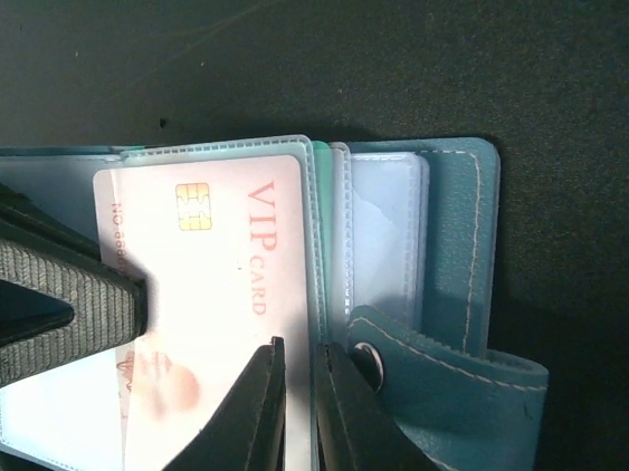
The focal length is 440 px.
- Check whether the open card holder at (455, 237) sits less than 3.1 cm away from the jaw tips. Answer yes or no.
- No
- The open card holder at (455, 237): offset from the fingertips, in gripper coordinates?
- The gripper should go 3.0 cm right, 3.0 cm up and 0.5 cm forward.
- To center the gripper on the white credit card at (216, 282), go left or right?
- From what I can see, left.
